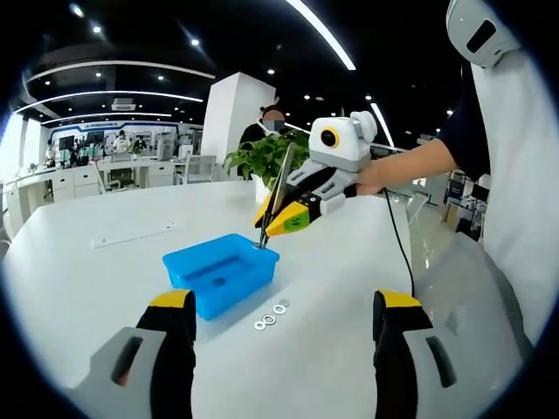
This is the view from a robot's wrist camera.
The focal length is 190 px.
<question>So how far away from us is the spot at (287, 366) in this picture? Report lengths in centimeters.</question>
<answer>15.5 centimeters</answer>
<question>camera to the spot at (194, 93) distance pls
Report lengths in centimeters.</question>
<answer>384.5 centimeters</answer>
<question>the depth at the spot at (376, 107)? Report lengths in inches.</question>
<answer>139.1 inches</answer>
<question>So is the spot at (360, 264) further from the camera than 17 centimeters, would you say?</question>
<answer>yes</answer>
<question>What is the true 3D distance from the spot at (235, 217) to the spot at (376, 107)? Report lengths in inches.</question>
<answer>178.3 inches</answer>
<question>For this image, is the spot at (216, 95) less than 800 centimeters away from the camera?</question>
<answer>yes</answer>
